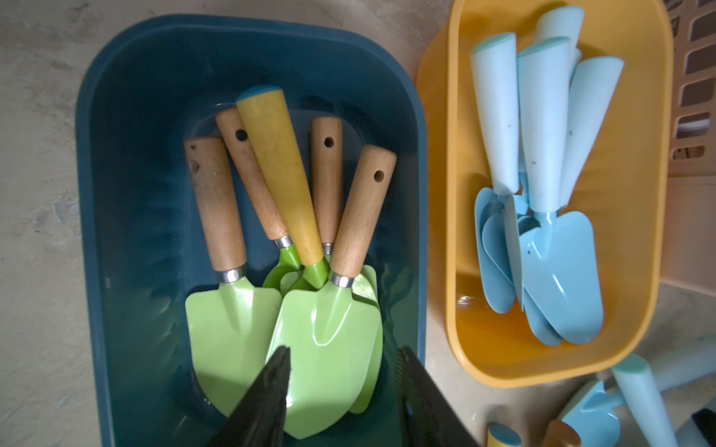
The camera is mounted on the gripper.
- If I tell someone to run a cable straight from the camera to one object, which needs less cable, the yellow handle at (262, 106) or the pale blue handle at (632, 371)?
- the yellow handle
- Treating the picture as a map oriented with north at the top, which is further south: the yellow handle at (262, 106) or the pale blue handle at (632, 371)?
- the pale blue handle
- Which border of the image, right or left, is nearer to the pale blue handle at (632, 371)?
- right
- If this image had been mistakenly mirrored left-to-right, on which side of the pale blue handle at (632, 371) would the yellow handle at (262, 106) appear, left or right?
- right
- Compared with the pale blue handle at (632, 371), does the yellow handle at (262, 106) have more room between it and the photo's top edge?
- no
